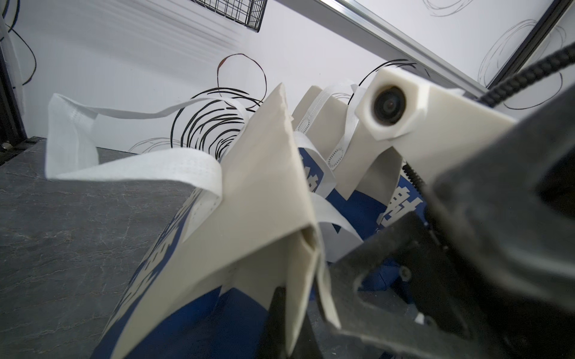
- quick q: the point at (493, 52) under 100 cm from the cam?
- yes
- Could you estimate how far the point at (262, 28) is from the camera? Use centimeters.
- 44.0 cm
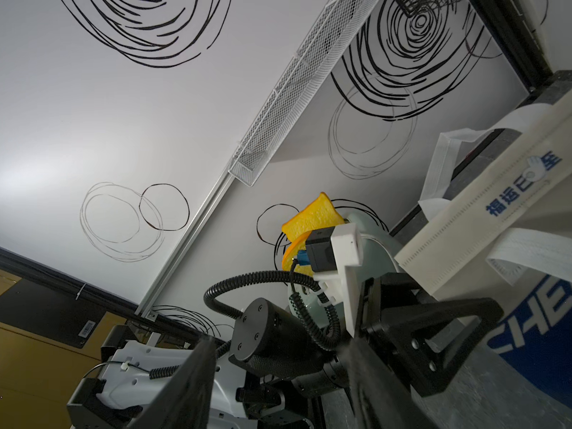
- quick q: the point at (269, 243) under 30 cm from the cam?
- no
- Could you estimate how far the point at (93, 35) is from the camera? Use centimeters.
- 41.4 cm
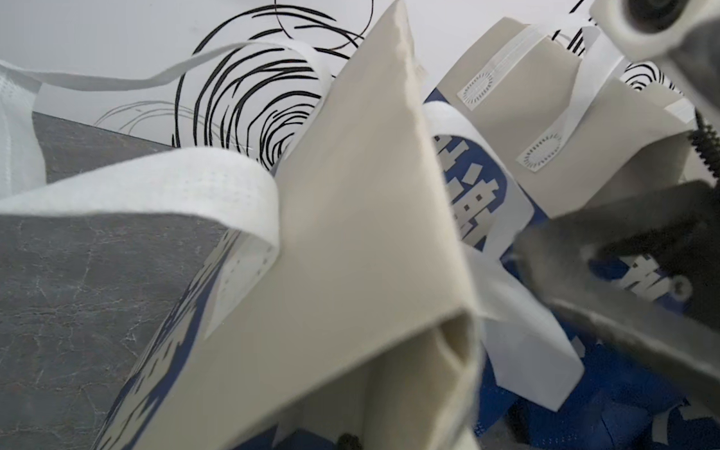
- quick q: the point at (544, 271) under 5 cm from the cam?
- no
- Could you estimate how far the point at (624, 15) is from the camera? Use centimeters.
- 14.2 cm
